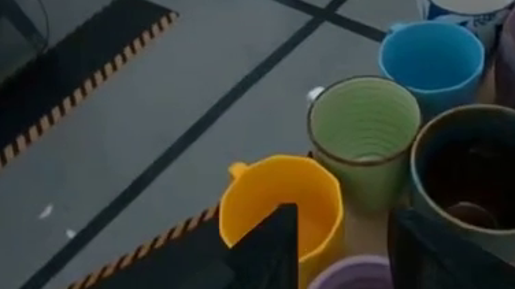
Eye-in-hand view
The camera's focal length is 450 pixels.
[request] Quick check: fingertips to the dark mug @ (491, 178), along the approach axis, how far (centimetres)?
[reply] Something like 20.7cm.
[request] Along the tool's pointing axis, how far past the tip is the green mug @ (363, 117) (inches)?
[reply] That'd be 9.9in.
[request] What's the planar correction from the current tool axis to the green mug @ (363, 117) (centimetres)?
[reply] In the gripper's frame, pointing the fingers straight at the green mug @ (363, 117) calls for a shift of 3.3cm right and 4.2cm down.
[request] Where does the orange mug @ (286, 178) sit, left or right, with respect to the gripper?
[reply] The answer is left.
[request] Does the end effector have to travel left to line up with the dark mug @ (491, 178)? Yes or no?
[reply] no
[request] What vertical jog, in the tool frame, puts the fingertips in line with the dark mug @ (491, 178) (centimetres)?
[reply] For the arm to point straight at the dark mug @ (491, 178), its up/down shift in the tool frame is 7.6cm down.
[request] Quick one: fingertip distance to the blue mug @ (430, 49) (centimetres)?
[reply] Around 32.4cm, I'd say.
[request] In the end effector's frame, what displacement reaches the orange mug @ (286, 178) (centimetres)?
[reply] It's 2.8cm left, 8.0cm down and 21.4cm forward in the gripper's frame.
